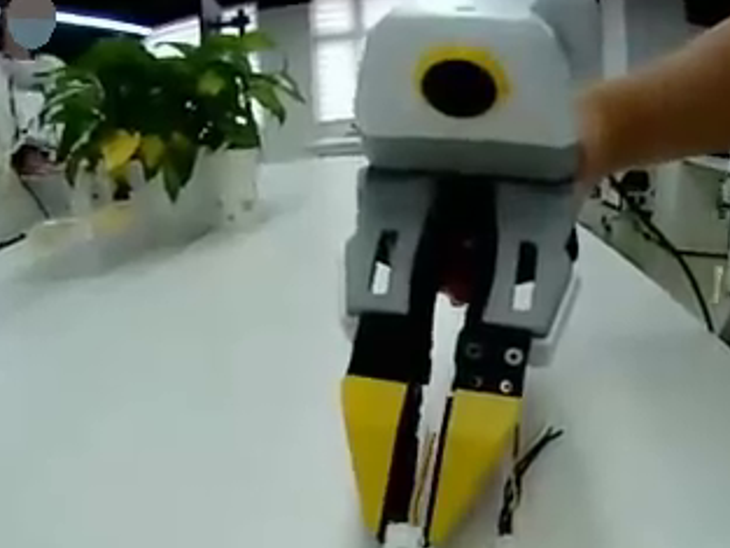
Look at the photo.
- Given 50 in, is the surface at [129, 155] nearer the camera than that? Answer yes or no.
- yes
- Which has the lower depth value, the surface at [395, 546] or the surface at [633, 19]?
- the surface at [395, 546]
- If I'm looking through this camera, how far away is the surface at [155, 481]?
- approximately 7.7 in
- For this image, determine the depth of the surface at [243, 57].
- approximately 24.8 in
